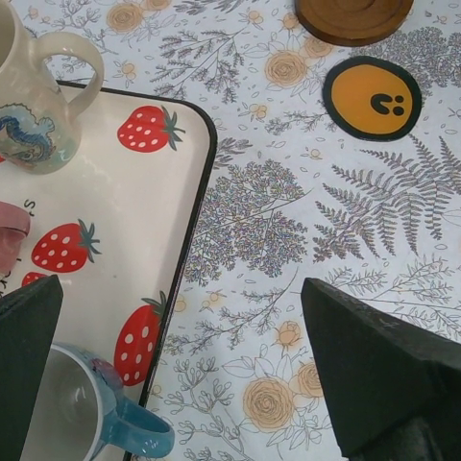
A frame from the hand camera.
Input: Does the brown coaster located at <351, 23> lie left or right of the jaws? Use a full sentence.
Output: To center on the brown coaster located at <351, 23>, the arm must translate right.
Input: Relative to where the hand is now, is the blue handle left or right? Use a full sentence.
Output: The lateral correction needed for the blue handle is to the left.
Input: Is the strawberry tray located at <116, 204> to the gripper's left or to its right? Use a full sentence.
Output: Measured against the claw, the strawberry tray lies left.
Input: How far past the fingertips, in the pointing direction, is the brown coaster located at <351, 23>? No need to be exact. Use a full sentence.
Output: Ignoring sideways offset, the brown coaster located at <351, 23> is ahead of the fingertips along the gripper's pointing direction by 325 mm.
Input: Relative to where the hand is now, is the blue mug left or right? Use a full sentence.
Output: Relative to the gripper, the blue mug is on the left.
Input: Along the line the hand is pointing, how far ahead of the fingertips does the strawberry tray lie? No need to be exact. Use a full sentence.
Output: Measured along the approach axis, the fingertips are short of the strawberry tray by 185 mm.
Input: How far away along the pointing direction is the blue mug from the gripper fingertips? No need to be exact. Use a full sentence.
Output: The forward offset of the blue mug from the gripper's fingertips along the approach axis is 17 mm.
